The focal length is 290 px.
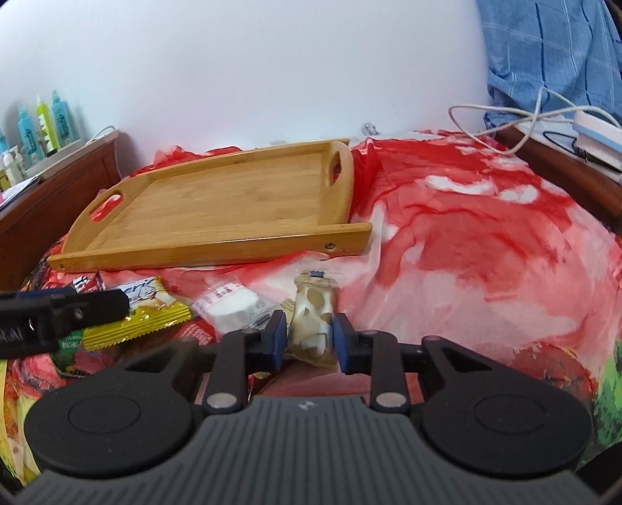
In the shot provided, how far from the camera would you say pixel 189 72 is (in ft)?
1.848

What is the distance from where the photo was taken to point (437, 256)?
211 millimetres

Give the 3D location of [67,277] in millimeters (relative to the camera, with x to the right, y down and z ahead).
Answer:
(-297, 37, 266)

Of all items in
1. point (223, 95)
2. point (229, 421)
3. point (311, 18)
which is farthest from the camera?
point (223, 95)

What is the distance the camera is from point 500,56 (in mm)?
417

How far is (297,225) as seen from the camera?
25.9 centimetres

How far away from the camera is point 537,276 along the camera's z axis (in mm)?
179

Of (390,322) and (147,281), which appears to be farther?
(147,281)

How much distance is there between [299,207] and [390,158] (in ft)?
0.628

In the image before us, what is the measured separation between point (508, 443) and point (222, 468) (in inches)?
2.06

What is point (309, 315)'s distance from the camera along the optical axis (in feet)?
0.486

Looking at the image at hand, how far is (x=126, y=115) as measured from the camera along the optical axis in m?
0.618

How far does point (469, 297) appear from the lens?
0.176 meters

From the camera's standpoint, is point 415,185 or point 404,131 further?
point 404,131

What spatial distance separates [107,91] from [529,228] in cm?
94.3

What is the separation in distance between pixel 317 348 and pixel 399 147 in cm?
41.2

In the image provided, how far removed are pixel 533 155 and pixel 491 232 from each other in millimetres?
316

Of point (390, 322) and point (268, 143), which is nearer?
point (390, 322)

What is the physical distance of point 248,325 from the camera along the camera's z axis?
0.557 ft

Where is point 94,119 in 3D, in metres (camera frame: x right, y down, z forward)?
(-0.625, -0.377, 0.617)

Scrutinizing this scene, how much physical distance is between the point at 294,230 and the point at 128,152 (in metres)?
0.733

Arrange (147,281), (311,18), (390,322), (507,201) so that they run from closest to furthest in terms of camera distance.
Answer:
(390,322)
(147,281)
(507,201)
(311,18)

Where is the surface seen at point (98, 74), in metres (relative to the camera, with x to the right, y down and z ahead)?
(-0.581, -0.481, 0.538)
